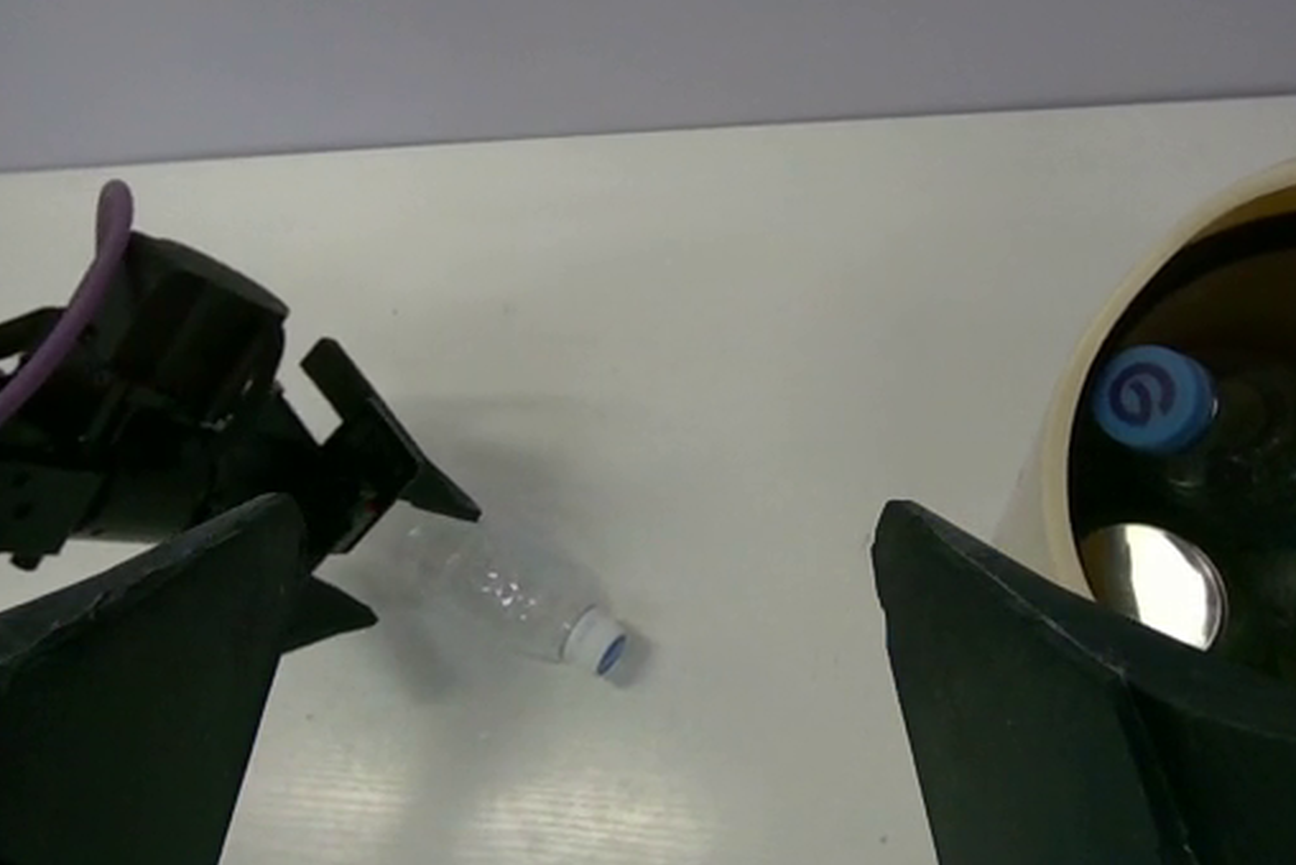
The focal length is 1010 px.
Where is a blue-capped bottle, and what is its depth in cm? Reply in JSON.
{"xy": [1266, 452], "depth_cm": 32.1}
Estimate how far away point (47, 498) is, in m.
0.34
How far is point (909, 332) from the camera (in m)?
0.59
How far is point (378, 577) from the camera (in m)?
0.60
